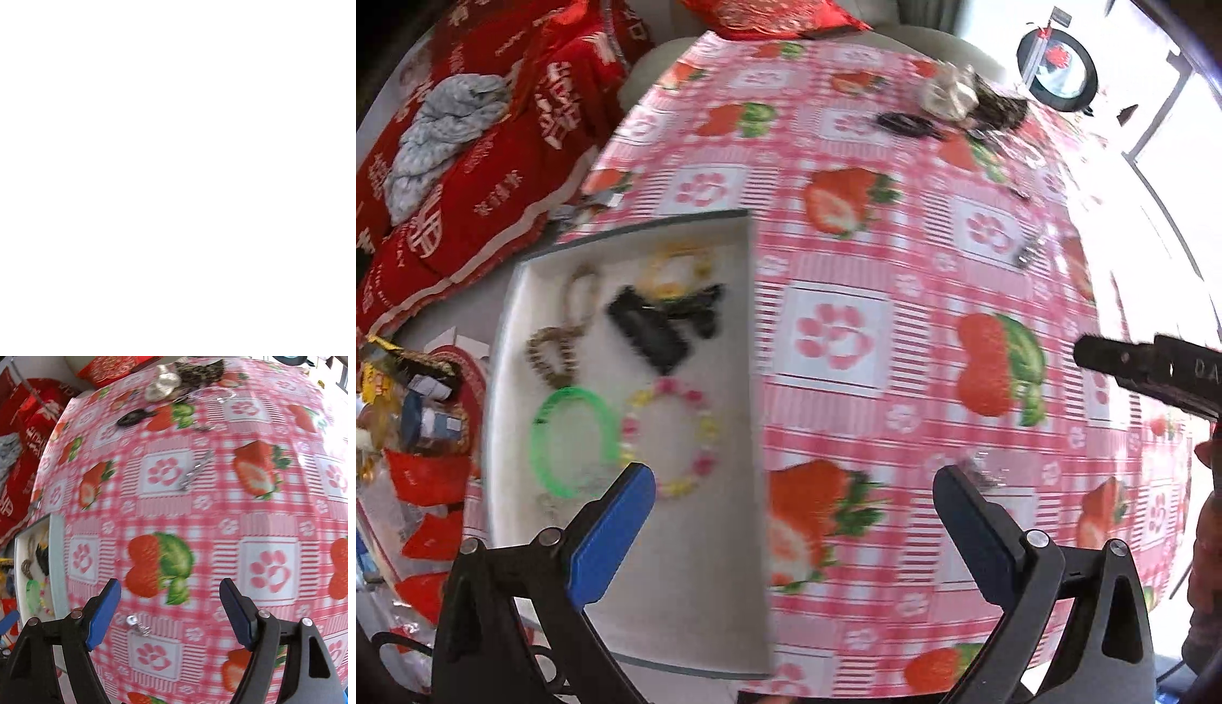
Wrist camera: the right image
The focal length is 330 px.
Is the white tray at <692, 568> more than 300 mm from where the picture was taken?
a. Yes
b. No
b
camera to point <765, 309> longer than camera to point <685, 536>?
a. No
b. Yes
b
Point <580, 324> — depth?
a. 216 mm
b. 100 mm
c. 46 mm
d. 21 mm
a
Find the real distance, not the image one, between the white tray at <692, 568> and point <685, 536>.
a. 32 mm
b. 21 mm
b
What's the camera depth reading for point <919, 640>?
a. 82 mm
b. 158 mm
b
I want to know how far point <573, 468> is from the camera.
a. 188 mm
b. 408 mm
a
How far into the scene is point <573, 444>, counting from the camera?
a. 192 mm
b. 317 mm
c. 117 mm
a
